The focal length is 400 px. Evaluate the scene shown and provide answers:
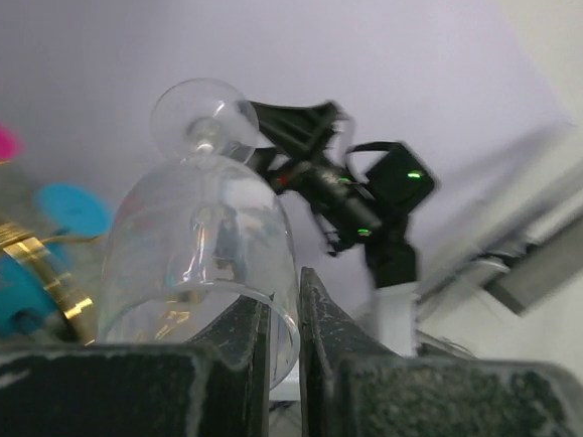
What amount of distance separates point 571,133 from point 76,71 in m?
1.00

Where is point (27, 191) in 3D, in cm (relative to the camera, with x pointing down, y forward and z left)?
(-5.1, 75.2, 50.7)

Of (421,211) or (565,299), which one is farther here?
(565,299)

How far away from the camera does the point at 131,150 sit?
0.79 metres

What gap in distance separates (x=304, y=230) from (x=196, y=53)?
388 mm

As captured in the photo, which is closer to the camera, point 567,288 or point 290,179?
point 290,179

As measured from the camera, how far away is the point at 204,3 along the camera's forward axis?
27.58 inches

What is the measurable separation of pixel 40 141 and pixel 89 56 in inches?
8.03

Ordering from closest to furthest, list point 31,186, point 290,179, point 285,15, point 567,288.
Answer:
point 290,179, point 285,15, point 31,186, point 567,288

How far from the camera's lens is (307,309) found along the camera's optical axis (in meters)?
0.11

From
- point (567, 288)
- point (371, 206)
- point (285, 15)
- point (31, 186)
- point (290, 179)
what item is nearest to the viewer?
point (290, 179)

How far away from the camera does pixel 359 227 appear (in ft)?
1.48

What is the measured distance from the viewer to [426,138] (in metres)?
0.80

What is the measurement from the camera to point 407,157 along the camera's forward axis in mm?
432

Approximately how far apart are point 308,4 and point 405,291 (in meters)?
0.53

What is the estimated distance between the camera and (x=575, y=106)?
0.79 meters

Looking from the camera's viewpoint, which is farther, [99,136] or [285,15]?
[99,136]

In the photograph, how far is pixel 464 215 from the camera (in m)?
0.86

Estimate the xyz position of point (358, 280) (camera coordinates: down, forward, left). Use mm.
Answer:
(135, 855, -147)

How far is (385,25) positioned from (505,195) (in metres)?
0.44

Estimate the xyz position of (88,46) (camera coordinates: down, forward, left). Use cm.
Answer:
(-32.0, 73.4, 37.9)

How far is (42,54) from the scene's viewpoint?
745mm

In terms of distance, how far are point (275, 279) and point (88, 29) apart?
2.622 ft
